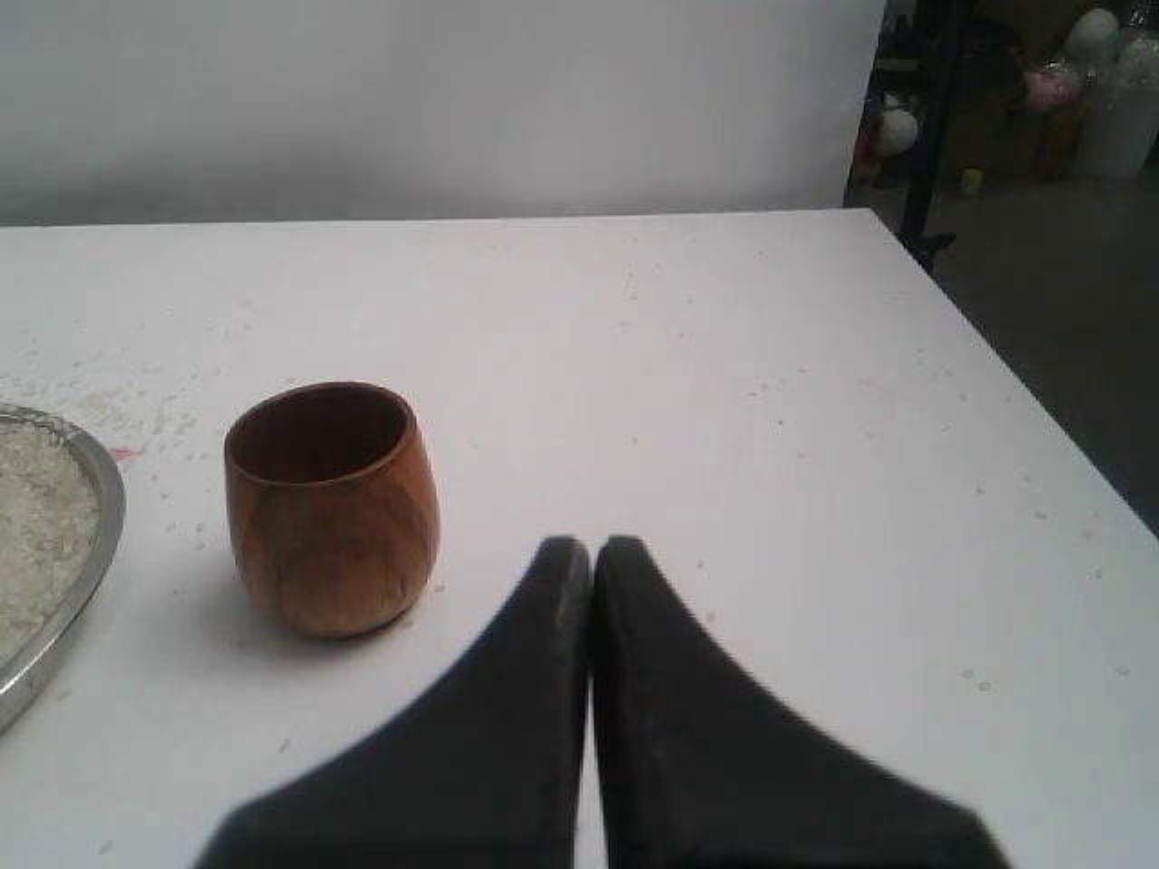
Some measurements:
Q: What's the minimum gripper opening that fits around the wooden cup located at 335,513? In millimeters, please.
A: ~75mm
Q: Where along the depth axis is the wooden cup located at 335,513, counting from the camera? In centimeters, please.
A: ~31.0cm
